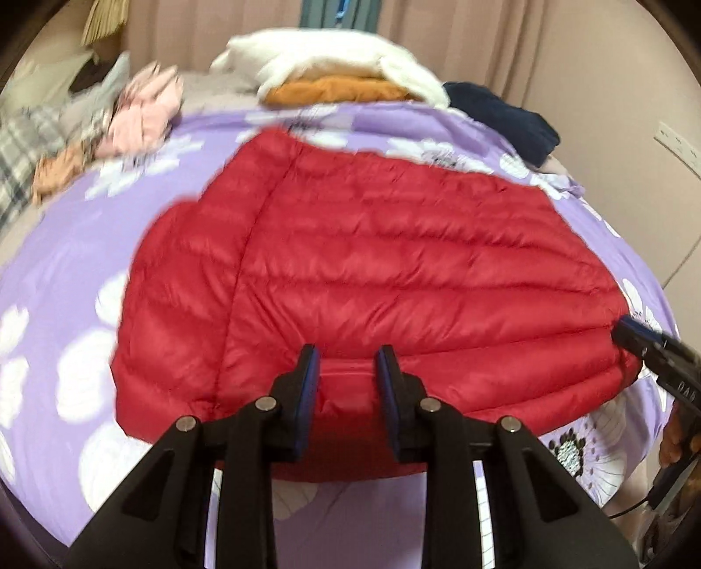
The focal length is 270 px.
Operator: Check if the spot at <419, 236> is closer to camera than the spot at <210, 435>. (yes/no)
Robot: no
Operator: What's nearer the camera in this picture, the spot at <447, 232> or the spot at <293, 96>?
Robot: Pretty sure it's the spot at <447, 232>.
Operator: Given the spot at <235, 247> and the spot at <276, 402>, return the one closer to the camera.
Robot: Closer: the spot at <276, 402>
Operator: how far between the spot at <293, 96> and the spot at <235, 247>
(Unit: cm)
Robot: Around 43.7 centimetres, point to point.
Operator: Tell me how far into the scene the spot at <221, 263> sits, measured from the camera. (Unit: cm)
Robot: Maybe 12.9 centimetres.
Operator: Measure how far the spot at <210, 435> and the spot at <419, 236> are from each other. (Unit: cm)
Robot: Roughly 15.6 centimetres in a straight line.
Operator: Can you measure the spot at <221, 263> to the spot at <276, 402>, in cm?
Robot: Estimated: 8.5 centimetres.
